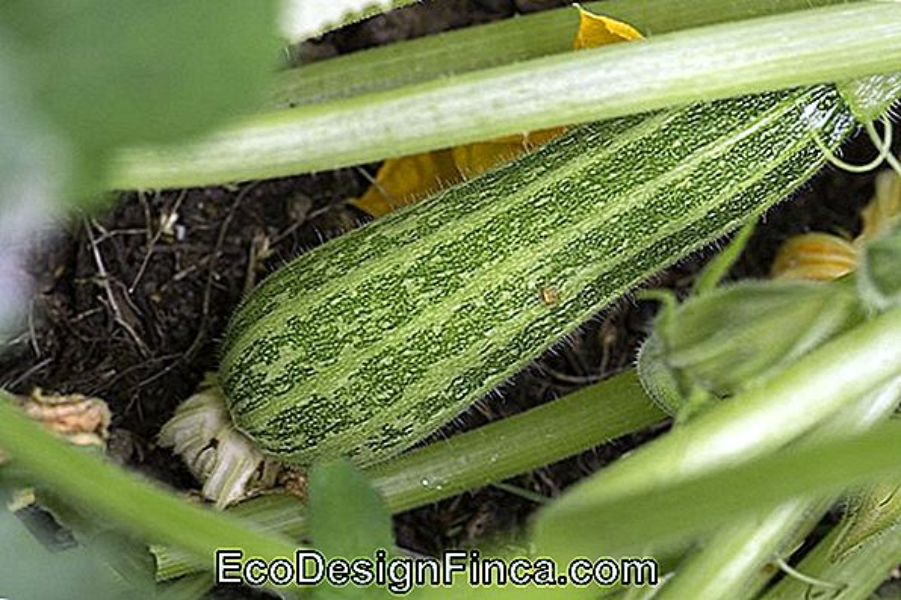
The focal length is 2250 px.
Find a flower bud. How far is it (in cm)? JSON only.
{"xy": [741, 334], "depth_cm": 54.0}
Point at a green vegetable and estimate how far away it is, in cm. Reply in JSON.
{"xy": [501, 272], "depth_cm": 66.8}
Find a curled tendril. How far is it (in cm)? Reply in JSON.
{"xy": [876, 141], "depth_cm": 64.2}
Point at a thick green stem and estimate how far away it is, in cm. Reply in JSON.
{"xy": [472, 457], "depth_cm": 70.4}
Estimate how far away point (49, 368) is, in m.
0.745
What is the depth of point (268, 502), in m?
0.702
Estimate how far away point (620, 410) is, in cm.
70.2
